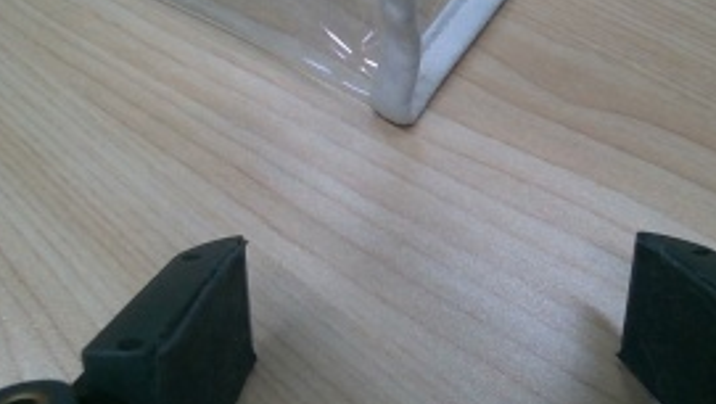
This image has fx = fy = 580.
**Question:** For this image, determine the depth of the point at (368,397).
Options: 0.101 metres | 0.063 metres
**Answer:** 0.101 metres

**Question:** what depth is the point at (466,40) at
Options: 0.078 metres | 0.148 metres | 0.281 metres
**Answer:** 0.148 metres

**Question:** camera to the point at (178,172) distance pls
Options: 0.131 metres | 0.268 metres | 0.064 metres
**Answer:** 0.131 metres

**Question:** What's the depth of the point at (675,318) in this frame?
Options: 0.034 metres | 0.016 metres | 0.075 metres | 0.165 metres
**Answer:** 0.075 metres

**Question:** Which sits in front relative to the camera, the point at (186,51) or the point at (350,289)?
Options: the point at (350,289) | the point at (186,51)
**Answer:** the point at (350,289)

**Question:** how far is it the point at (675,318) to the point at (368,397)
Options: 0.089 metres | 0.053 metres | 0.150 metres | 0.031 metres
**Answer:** 0.053 metres

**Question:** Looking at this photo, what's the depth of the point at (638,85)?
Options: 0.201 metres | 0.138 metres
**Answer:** 0.138 metres

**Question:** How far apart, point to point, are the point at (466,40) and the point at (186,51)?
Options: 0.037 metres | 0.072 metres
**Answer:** 0.072 metres

